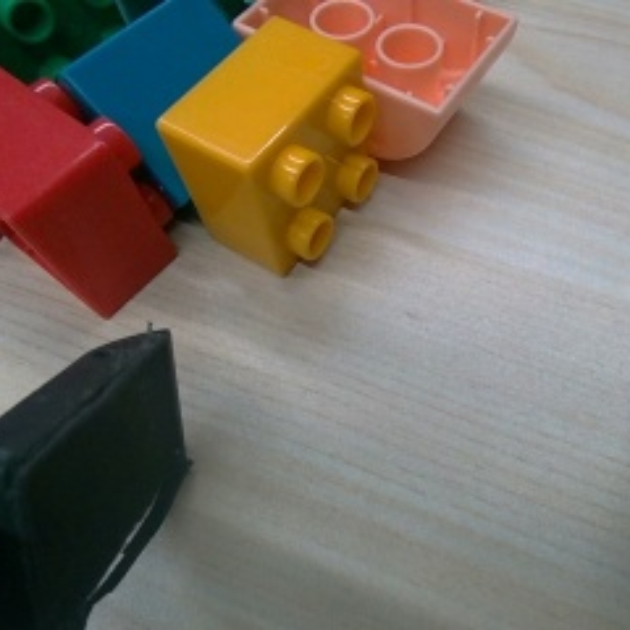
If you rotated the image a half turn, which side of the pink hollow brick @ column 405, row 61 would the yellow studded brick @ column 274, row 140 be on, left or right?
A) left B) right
B
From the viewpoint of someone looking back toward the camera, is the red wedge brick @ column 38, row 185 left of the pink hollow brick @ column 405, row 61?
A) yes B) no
B
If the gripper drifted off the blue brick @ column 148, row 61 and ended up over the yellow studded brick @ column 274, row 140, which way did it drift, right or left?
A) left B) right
B
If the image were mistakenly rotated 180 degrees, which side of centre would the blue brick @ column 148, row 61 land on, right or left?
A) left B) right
B
